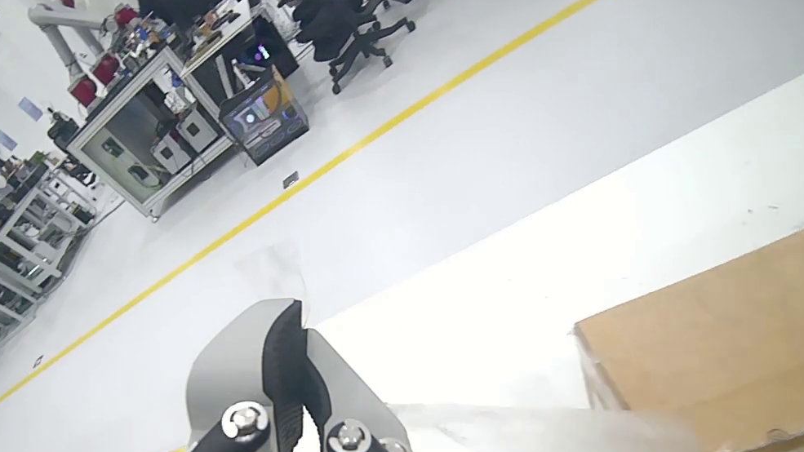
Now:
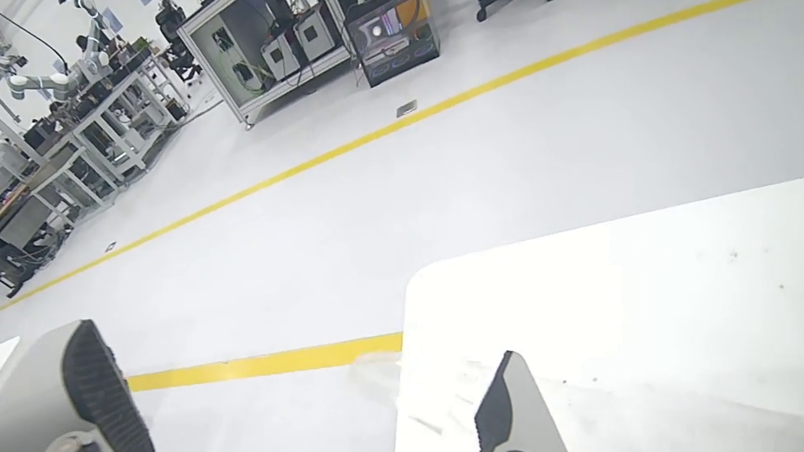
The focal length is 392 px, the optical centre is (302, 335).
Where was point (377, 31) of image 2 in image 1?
[250, 118]
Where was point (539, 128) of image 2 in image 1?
[401, 177]
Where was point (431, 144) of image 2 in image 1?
[317, 207]
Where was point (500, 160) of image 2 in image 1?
[376, 210]
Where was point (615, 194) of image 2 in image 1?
[471, 221]
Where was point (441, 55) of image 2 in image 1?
[310, 129]
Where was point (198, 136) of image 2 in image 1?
[109, 236]
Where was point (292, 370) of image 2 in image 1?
hidden
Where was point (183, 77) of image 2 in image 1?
[85, 182]
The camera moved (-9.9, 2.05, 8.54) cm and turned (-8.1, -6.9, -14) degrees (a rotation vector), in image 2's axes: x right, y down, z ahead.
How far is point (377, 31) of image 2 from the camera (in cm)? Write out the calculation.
Match in image 1: (250, 118)
Lens distortion: too large to triangulate
Depth by eye ≈ 229.5 cm
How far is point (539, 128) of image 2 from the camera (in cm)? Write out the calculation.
Match in image 1: (401, 177)
Lens distortion: too large to triangulate
Depth by eye ≈ 151.7 cm
